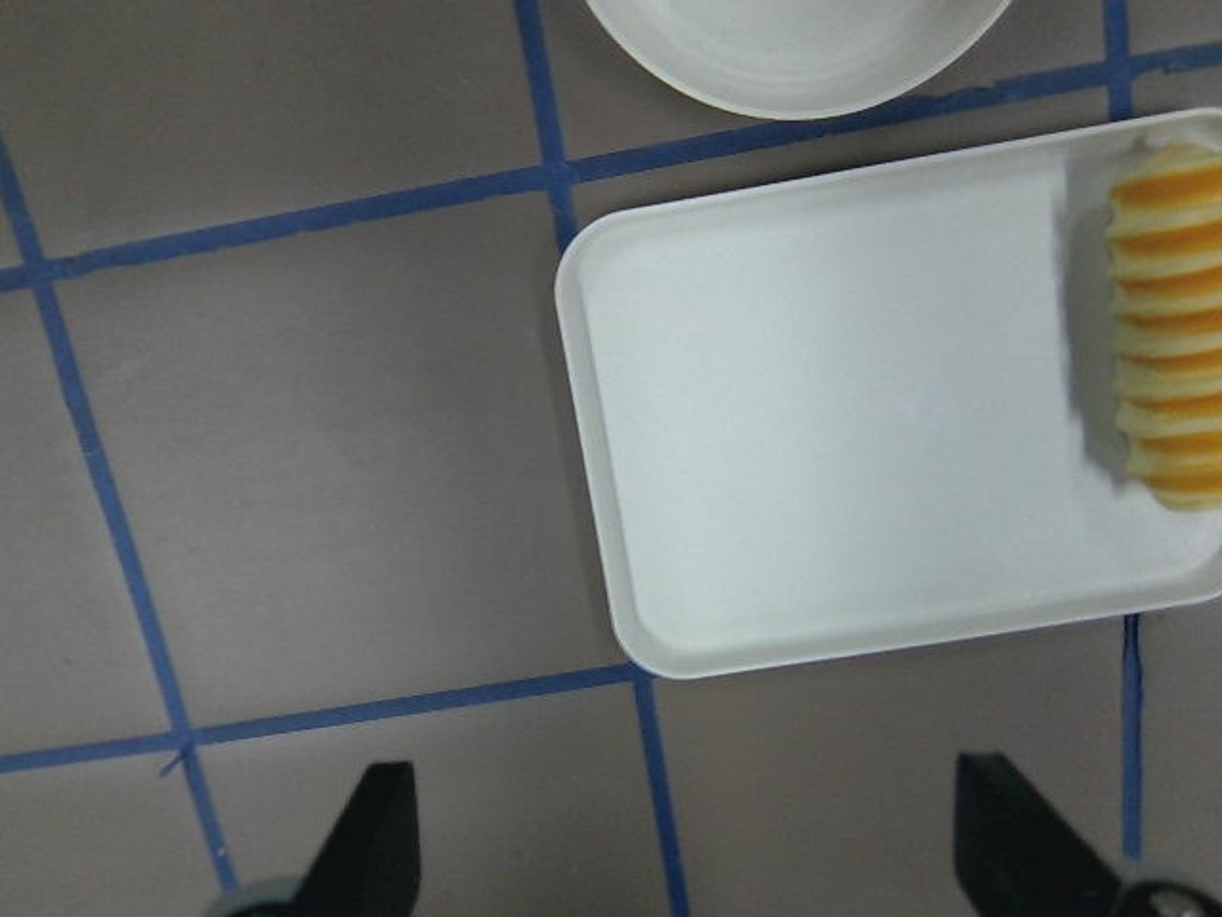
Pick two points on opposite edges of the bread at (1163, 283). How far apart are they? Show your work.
Actual span ~ 15.2 cm
Edges: (1163, 146), (1163, 505)
Apparent span = 505 - 146 = 359 px
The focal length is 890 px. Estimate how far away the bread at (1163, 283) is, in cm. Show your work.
Depth = focal length * actual span / apparent span = 890 * 15.2 / 359 = 37.7 cm
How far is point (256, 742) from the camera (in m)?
0.460
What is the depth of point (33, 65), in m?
0.376
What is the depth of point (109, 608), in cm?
44.2
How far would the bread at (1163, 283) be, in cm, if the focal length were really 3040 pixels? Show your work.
Depth = focal length * actual span / apparent span = 3040 * 15.2 / 359 = 128.7 cm
